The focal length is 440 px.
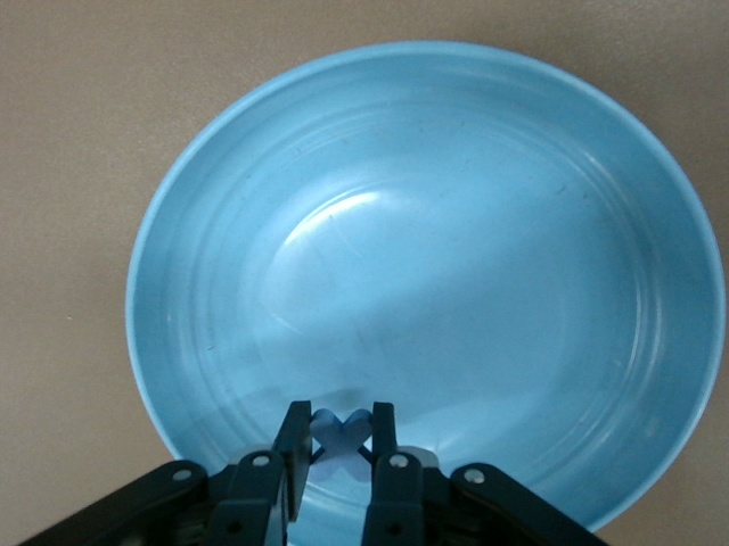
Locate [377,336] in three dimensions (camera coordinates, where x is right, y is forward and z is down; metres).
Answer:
(0.004, 0.171, 0.023)

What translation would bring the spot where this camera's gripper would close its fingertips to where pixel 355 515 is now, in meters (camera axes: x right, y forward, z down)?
(0.005, 0.028, 0.042)

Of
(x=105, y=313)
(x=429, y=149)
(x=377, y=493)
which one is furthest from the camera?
(x=105, y=313)

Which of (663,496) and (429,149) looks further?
(663,496)

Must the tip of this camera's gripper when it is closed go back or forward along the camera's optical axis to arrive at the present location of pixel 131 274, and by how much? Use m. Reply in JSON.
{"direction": "back", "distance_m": 0.019}

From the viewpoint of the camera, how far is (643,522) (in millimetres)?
197

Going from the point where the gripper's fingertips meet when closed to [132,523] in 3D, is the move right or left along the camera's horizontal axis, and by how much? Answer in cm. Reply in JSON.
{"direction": "left", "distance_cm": 4.0}

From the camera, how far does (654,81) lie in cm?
14.1

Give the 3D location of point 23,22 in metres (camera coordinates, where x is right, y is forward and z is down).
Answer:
(-0.116, 0.148, -0.086)

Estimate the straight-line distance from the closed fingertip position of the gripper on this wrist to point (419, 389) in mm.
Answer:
38

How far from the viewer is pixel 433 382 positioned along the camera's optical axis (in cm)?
17.6

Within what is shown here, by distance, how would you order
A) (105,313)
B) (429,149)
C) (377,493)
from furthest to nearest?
1. (105,313)
2. (429,149)
3. (377,493)

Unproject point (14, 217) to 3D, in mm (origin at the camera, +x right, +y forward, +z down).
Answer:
(-138, 171, -23)

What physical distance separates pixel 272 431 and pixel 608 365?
13.8 centimetres

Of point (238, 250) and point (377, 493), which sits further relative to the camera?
point (238, 250)

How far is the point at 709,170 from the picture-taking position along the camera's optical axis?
0.486 feet

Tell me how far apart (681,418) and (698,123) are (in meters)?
0.10

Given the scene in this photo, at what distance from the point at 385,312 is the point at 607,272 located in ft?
0.26

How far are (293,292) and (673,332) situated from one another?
0.441 feet

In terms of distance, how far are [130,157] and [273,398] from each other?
0.355 ft

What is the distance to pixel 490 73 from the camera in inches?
4.83

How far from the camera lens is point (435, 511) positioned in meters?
0.11

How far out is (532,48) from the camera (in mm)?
141

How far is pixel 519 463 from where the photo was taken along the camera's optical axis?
18.3 cm

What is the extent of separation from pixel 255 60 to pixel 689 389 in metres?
0.18

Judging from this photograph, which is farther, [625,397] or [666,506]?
[666,506]

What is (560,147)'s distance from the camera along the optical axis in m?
0.14
